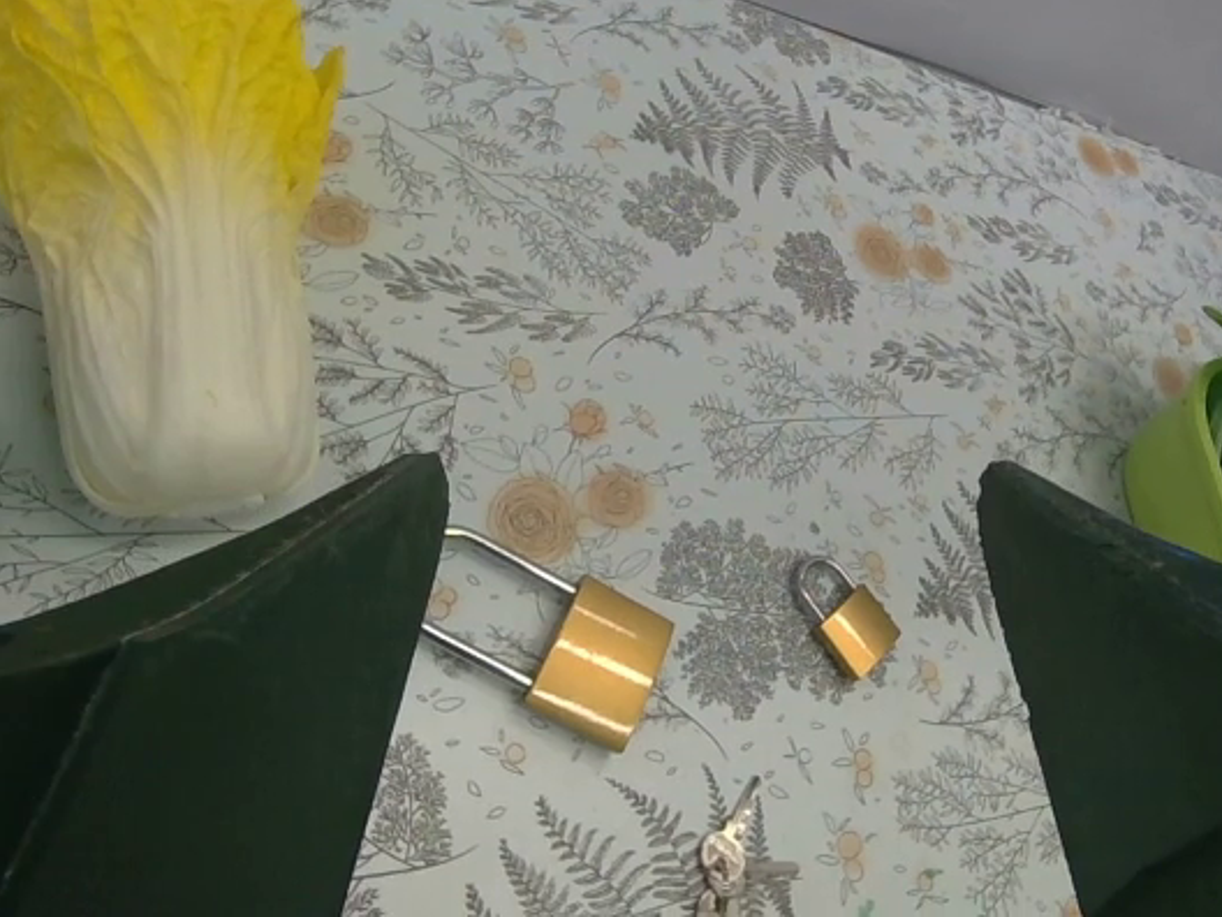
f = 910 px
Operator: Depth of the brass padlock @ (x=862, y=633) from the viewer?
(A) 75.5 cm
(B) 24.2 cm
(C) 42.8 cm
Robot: (C) 42.8 cm
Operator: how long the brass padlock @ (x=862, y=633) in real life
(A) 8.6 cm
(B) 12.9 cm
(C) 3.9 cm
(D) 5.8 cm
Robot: (D) 5.8 cm
